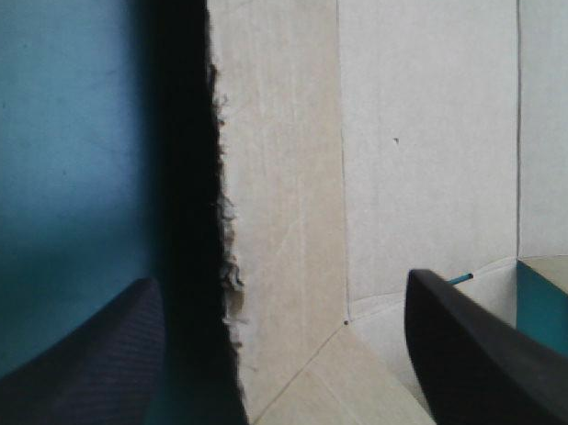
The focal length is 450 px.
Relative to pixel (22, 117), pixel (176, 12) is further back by 2.7 cm.
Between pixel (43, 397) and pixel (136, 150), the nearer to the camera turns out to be pixel (43, 397).
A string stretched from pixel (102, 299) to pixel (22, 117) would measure 6.7 cm.
